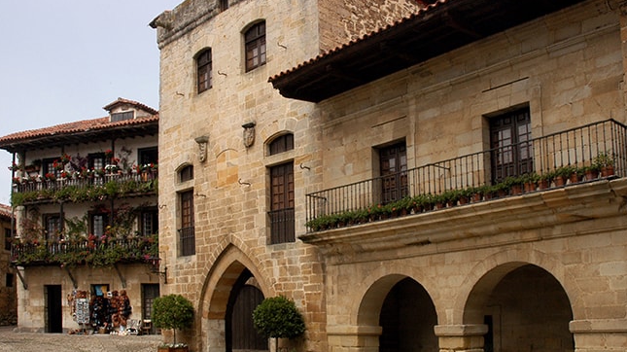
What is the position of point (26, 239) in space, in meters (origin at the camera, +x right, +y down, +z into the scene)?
(-11.63, 2.58, 34.01)

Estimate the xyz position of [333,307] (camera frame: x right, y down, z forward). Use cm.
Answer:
(43, 276, 1735)

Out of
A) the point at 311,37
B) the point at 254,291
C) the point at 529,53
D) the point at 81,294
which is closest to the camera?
the point at 529,53

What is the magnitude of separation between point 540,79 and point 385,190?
4378 millimetres

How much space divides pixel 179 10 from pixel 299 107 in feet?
22.6

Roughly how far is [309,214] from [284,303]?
6.64 feet

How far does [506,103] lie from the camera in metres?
14.0

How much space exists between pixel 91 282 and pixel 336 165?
709 inches

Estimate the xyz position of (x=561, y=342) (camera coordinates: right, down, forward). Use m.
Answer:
(4.53, 3.05, 14.99)

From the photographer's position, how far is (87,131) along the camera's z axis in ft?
107

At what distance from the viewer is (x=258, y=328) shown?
59.4 ft

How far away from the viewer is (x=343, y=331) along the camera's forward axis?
16922 mm

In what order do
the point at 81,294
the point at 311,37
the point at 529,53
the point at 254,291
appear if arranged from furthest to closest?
the point at 81,294 → the point at 254,291 → the point at 311,37 → the point at 529,53

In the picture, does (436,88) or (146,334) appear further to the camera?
(146,334)

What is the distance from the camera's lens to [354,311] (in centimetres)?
1674

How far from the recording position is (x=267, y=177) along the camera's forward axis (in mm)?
19757

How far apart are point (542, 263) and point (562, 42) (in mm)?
3552

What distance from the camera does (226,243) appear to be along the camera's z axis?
20772mm

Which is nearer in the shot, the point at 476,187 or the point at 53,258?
the point at 476,187

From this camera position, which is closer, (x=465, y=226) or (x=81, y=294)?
(x=465, y=226)

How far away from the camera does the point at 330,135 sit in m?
18.1

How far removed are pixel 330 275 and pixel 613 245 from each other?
695cm

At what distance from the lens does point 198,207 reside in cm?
2193
